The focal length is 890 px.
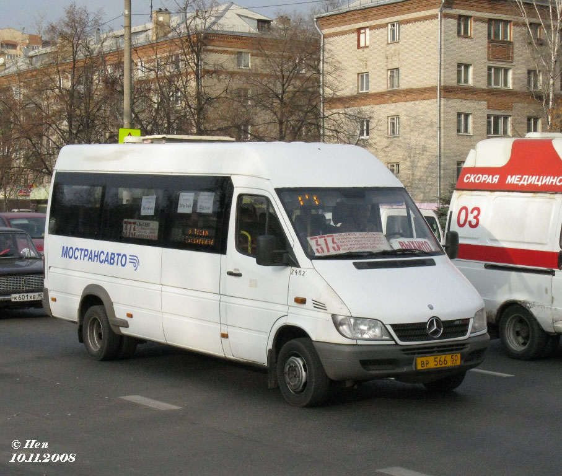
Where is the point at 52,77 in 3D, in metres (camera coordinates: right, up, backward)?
(-9.09, 6.41, -35.59)

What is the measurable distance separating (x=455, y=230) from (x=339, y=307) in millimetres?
5107

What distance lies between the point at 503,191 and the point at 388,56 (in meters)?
40.1

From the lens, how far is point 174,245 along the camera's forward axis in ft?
31.9

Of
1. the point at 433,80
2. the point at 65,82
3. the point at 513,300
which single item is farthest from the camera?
the point at 433,80

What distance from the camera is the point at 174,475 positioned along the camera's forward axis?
603 cm

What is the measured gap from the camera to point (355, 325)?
25.2 feet

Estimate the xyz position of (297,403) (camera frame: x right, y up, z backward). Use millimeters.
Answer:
(147, -1509, -8164)

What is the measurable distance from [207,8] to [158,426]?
24510 millimetres

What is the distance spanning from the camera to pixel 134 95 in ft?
100

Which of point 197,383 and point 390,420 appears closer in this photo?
point 390,420

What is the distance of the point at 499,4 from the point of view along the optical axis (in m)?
50.2

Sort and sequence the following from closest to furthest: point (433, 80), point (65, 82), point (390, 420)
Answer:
point (390, 420) → point (65, 82) → point (433, 80)

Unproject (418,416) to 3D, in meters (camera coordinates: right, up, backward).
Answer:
(1.22, -1.58, -7.91)

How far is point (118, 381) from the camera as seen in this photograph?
9.68m

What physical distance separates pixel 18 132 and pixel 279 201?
28.9 m

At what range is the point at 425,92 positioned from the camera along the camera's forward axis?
48.8 m

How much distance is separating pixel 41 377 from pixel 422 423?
4463mm

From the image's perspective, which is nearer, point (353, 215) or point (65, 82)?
point (353, 215)

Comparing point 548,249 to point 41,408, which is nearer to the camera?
point 41,408

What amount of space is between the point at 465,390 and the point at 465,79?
138 ft

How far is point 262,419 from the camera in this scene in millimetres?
7785

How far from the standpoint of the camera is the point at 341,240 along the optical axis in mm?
8344
